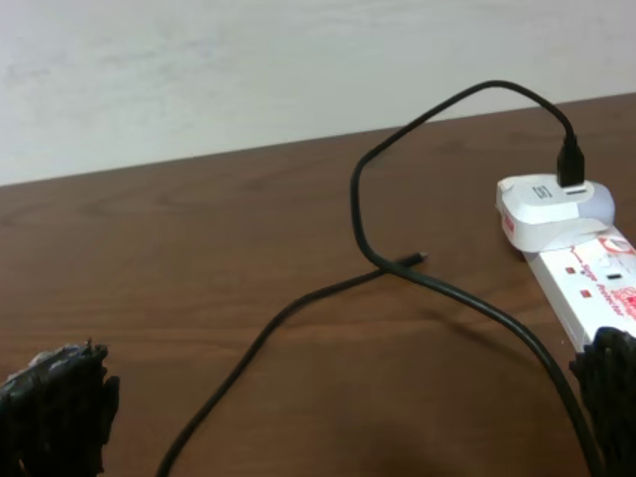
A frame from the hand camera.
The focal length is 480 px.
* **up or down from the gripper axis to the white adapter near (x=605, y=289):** Down.
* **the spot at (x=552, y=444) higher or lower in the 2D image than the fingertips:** Lower.
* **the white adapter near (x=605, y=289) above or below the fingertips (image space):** Above.
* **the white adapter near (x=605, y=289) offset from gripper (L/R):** Right: 16.3 cm.
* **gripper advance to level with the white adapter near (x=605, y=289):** 17.0 cm.
